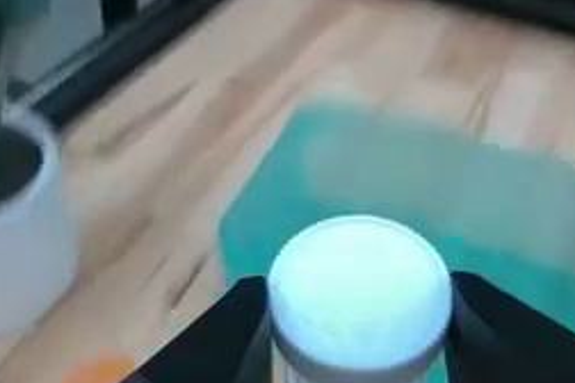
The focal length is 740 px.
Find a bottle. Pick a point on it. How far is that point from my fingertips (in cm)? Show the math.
Where the fingertips would meet: at (355, 310), depth ~ 11.0 cm
Bottle: at (359, 283), depth ~ 10.2 cm
Ahead = object depth - fingertip depth = 10.2 - 11.0 = -0.8 cm
Right of the fingertips ~ 0.0 cm
Down from the fingertips ~ -0.5 cm
Total distance = sqrt(ahead**2 + right**2 + down**2) = sqrt((-0.8)**2 + 0.0**2 + (-0.5)**2) = 0.9 cm
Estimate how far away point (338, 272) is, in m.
0.103
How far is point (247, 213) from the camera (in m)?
0.364
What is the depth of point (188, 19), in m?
0.591
